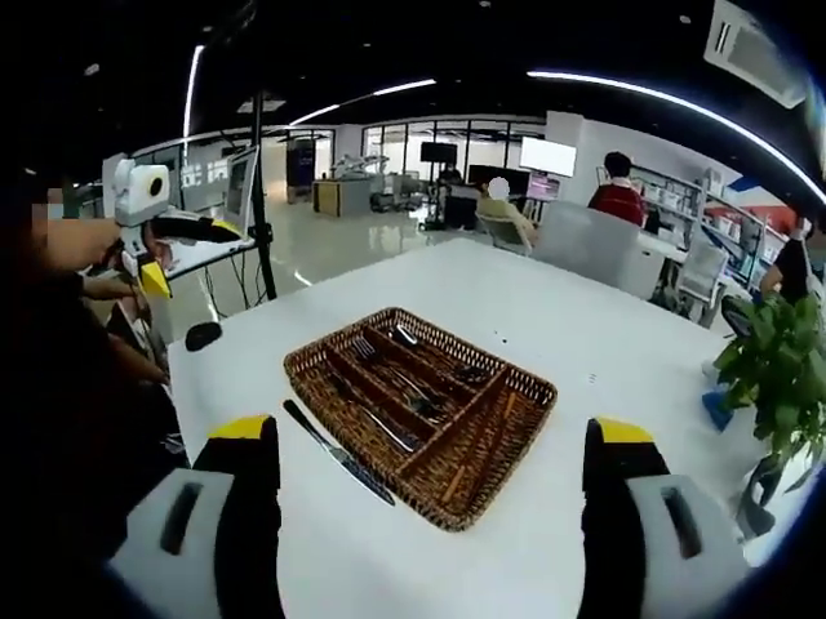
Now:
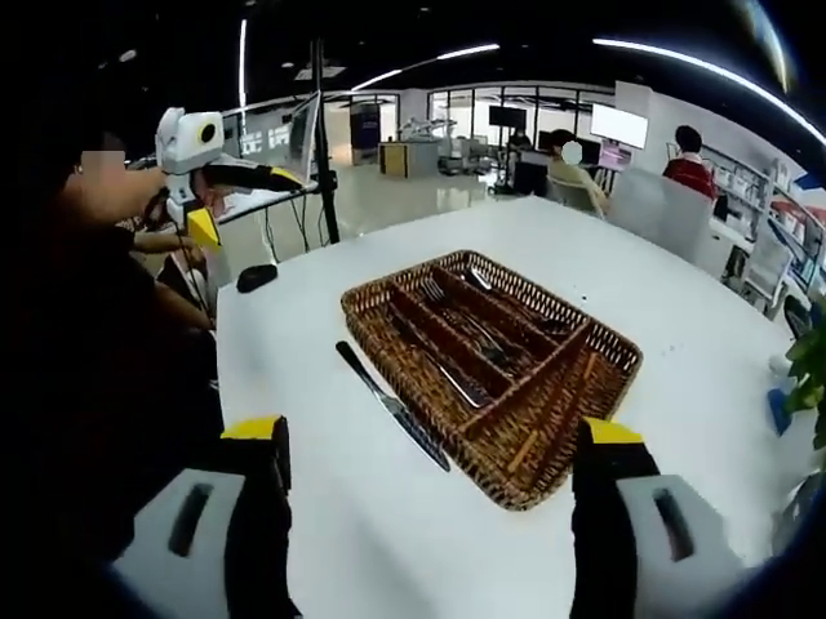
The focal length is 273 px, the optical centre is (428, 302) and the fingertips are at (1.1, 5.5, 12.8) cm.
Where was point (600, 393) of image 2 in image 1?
[521, 428]
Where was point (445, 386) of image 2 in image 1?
[382, 435]
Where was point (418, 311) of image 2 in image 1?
[352, 371]
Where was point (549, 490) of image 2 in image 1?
[477, 513]
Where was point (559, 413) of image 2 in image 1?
[483, 449]
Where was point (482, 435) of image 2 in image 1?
[417, 473]
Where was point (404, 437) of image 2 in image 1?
[353, 480]
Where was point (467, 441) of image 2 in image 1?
[404, 480]
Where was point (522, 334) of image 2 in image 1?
[446, 383]
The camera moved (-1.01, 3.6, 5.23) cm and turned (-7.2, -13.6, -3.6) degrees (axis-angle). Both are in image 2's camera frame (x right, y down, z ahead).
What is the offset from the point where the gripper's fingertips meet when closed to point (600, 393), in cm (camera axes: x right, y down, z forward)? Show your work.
In image 1: (521, 428)
Lens distortion: significant, but it mostly cancels in the depth
With the camera's turn undone = (521, 428) rotated by (7.2, 13.6, 3.6) degrees = (586, 408)
Parallax in y = 408 - 393 = 15 px
Pixels from centre = 408 - 302 = 106 px
Depth = (focal length * move down - pixels from centre * move ahead) / parallax = (273 * 3.6 - 106 * 5.23) / 15 = (982.8 - 554.38) / 15 = 428.42 / 15 = 28.6 cm
Right of the camera: about 22.2 cm
Down from the camera: about 11.8 cm
From the fingertips = (right, down, depth) - fingertips = (22.2, 11.8, 28.6) - (1.1, 5.5, 12.8) = (21.1, 6.3, 15.8) cm
Between the fingers? no
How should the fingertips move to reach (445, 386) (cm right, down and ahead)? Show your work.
In image 1: (382, 435)
Lens distortion: small
With the camera's turn undone = (382, 435) rotated by (7.2, 13.6, 3.6) degrees = (441, 392)
Parallax in y = 392 - 386 = 6 px, too small to triangulate
Estimated depth: about 30.6 cm
Right of the camera: about 2.1 cm
Down from the camera: about 9.7 cm
From the fingertips = (right, down, depth) - fingertips = (2.1, 9.7, 30.6) - (1.1, 5.5, 12.8) = (1.0, 4.2, 17.8) cm
Between the fingers? no
